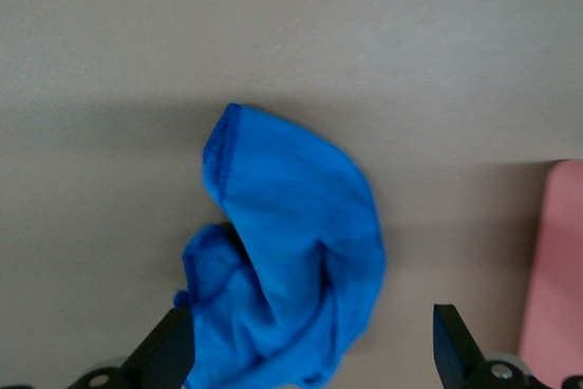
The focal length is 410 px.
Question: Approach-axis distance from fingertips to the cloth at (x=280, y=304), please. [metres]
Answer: 0.056 metres

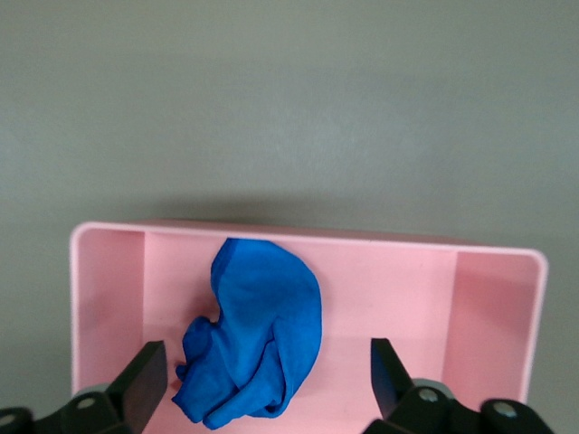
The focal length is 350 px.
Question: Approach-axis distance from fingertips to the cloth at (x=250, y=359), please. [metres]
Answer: 0.127 metres

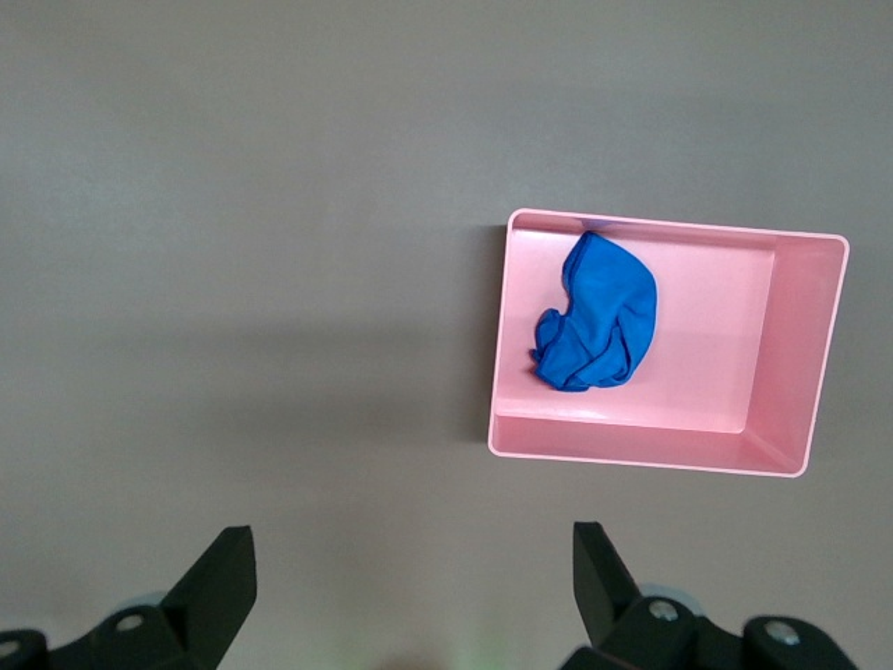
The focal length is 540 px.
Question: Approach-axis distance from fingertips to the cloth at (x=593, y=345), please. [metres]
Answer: 0.413 metres

